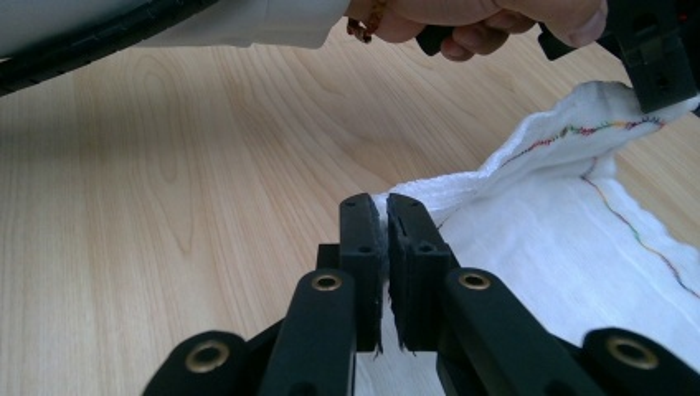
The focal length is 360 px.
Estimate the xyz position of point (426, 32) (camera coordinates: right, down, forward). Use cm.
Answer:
(4.3, -9.2, 19.9)

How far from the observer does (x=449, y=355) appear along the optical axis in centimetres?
7.3

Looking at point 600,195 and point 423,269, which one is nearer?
point 423,269

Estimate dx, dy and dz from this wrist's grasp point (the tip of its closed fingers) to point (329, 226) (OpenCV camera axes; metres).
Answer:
(-0.020, 0.010, 0.093)

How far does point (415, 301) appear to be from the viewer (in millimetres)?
76

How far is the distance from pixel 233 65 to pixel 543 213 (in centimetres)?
24.6

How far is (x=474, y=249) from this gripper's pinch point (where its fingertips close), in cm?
11.6

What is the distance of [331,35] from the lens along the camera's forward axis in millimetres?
326

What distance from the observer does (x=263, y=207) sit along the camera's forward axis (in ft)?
0.68

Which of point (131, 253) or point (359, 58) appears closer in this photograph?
point (131, 253)

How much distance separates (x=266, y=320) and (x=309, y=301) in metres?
0.12

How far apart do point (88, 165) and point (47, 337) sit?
95 millimetres

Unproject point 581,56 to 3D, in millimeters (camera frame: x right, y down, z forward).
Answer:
(255, -154, 390)

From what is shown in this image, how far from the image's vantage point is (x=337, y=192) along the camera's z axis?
22.2 cm

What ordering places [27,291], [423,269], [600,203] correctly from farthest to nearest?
1. [600,203]
2. [27,291]
3. [423,269]

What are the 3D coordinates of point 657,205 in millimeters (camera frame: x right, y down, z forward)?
(231, 6, 266)

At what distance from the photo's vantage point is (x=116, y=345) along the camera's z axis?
15.2 centimetres

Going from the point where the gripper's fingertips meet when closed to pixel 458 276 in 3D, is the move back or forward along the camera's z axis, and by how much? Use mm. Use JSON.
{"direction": "back", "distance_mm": 42}

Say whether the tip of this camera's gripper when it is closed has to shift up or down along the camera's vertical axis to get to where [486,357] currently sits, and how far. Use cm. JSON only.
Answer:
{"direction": "down", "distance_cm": 1.7}

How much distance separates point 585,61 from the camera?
0.39 metres

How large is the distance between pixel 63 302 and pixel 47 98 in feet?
0.47

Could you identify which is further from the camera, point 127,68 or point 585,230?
point 127,68

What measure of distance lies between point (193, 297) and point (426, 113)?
21.0 cm

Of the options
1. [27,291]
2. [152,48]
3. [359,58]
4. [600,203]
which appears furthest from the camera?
[359,58]

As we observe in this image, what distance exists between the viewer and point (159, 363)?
0.496ft

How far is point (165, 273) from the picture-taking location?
0.571ft

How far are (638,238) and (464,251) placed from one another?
0.12 metres
